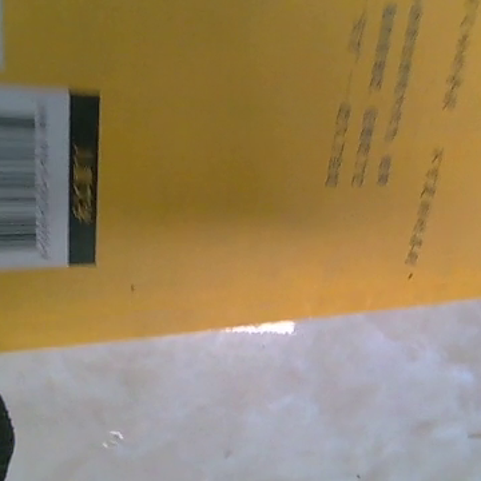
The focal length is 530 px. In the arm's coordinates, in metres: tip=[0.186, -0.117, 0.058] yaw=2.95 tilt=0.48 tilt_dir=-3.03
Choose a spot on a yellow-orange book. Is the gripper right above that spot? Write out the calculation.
Yellow-orange book: pixel (233, 103)
Spot straight below the gripper: (191, 337)
Offset right in the image ≈ 0.009 m
Offset up in the image ≈ 0.053 m
Image right, in the arm's axes = (cos(yaw), sin(yaw)) = (cos(2.95), sin(2.95)) = (-0.982, 0.190)
Image up, in the arm's axes = (-sin(yaw), cos(yaw)) = (-0.190, -0.982)
Move = offset right * image right + offset up * image up = 0.009 * (-0.982, 0.190) + 0.053 * (-0.190, -0.982) = (-0.019, -0.050) m
New position = tip + move = (0.186, -0.117) + (-0.019, -0.050) = (0.167, -0.167) m
Length of the move = sqrt((-0.019)^2 + (-0.050)^2) = 0.053 m
Lined up (within 0.02 m)? 0.053 >= 0.02, so no
